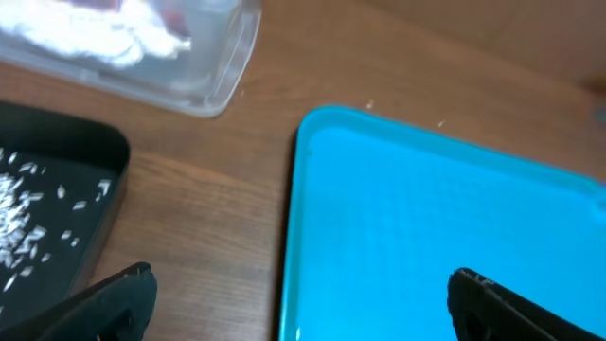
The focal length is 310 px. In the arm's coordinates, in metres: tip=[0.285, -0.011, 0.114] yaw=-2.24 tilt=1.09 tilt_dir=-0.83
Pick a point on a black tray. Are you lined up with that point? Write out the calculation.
Black tray: pixel (77, 148)
Going straight down, the gripper lands at: (243, 332)
Gap right in the picture ≈ -0.126 m
Gap up in the picture ≈ 0.099 m
Picture right, in the arm's axes = (cos(yaw), sin(yaw)) = (cos(-2.24), sin(-2.24)) = (-0.620, -0.784)
Picture up, in the arm's axes = (-sin(yaw), cos(yaw)) = (0.784, -0.620)
Move = gap right · picture right + gap up · picture up = -0.126 · (-0.620, -0.784) + 0.099 · (0.784, -0.620) = (0.156, 0.037) m
Target = tip + move = (0.285, -0.011) + (0.156, 0.037) = (0.441, 0.026) m
Length of the move = √(0.156² + 0.037²) = 0.160 m
Lined up (within 0.02 m)? 0.160 ≥ 0.02, so no
